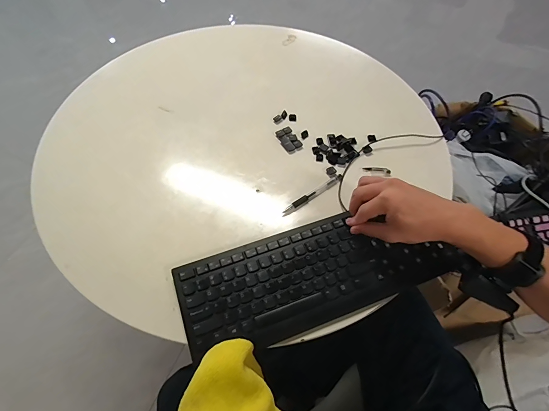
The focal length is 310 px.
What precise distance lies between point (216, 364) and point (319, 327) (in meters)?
0.16

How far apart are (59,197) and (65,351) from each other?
0.87m

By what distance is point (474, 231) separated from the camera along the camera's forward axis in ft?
1.29

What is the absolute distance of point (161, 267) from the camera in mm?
466

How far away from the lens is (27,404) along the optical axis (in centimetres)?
96.4

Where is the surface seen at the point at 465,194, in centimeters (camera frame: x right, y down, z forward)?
(45.2, -2.6, 73.1)

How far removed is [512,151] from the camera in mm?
921

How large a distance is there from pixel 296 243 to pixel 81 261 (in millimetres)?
323

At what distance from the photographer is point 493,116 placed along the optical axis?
39.48 inches

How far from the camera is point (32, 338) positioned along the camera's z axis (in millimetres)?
1091

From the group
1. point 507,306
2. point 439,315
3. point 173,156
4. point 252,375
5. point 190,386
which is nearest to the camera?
point 190,386

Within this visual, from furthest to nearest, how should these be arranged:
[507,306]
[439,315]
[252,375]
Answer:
[439,315] → [507,306] → [252,375]

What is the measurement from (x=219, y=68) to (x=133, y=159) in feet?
0.91

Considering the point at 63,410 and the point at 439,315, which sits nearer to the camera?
the point at 439,315

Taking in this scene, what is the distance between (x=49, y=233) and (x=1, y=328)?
905 mm

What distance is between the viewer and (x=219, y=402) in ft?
1.02

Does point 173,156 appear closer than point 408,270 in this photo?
No

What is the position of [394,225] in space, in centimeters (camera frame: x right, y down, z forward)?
(16.3, 2.7, 41.9)

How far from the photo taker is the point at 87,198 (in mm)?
539

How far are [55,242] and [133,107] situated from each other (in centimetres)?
31.8

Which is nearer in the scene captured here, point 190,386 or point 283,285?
point 190,386

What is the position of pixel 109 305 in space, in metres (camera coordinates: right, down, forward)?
(-0.228, 0.138, 0.427)

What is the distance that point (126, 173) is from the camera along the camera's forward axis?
0.57 m
